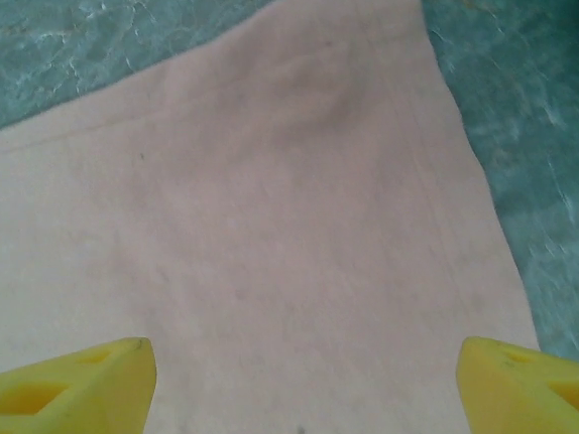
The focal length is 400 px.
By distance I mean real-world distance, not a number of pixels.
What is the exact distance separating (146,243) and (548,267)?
180 millimetres

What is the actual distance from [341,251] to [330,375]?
5.6cm

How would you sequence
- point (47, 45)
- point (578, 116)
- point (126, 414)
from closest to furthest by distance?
point (126, 414), point (578, 116), point (47, 45)

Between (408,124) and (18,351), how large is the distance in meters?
0.211

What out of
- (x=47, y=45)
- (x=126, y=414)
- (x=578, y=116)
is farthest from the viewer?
(x=47, y=45)

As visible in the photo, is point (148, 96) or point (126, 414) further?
point (148, 96)

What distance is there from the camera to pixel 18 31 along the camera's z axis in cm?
18.9

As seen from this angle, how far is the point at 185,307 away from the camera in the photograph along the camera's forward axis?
0.603ft

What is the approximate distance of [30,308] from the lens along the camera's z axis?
19.1cm

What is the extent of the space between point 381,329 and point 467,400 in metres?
0.087

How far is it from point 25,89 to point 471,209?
21.5 cm

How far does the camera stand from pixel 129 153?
0.185 m

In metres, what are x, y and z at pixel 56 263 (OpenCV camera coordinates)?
(-0.110, 0.022, 0.189)

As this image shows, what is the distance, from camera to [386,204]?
0.174 meters

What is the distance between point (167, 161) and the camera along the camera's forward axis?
183mm

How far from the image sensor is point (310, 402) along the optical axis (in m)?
0.179

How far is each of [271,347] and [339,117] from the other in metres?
0.109

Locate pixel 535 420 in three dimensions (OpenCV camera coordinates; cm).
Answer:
(4.0, 3.4, 6.3)

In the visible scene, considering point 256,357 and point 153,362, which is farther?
point 256,357

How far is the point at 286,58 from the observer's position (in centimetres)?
17.7

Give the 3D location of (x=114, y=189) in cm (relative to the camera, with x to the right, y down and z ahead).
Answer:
(-8.1, -1.3, 18.6)

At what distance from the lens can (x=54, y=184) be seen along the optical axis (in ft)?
0.620
